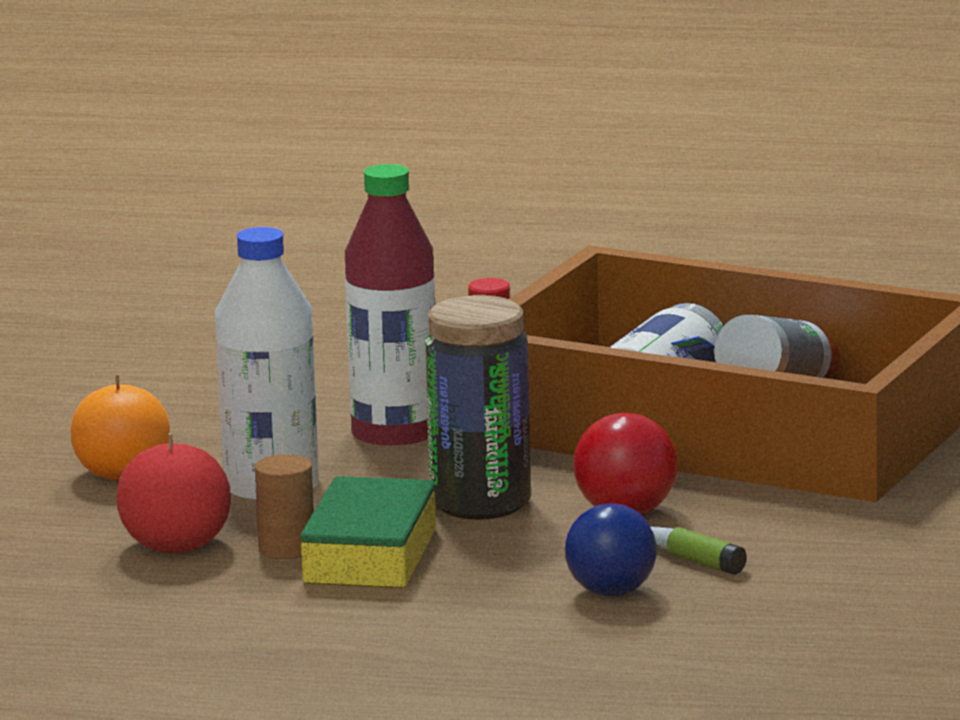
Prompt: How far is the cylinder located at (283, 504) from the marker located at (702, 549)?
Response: 0.26 m.

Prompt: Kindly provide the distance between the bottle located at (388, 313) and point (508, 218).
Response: 0.50 m.

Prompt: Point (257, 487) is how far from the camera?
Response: 2.81 m.

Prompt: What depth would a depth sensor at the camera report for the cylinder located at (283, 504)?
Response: 2.80 m.

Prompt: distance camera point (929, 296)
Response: 3.03 m.

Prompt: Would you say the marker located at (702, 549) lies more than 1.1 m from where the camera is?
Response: Yes.

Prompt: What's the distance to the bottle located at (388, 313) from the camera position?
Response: 2.97 m.

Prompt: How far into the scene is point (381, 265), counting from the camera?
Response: 2.96 m.

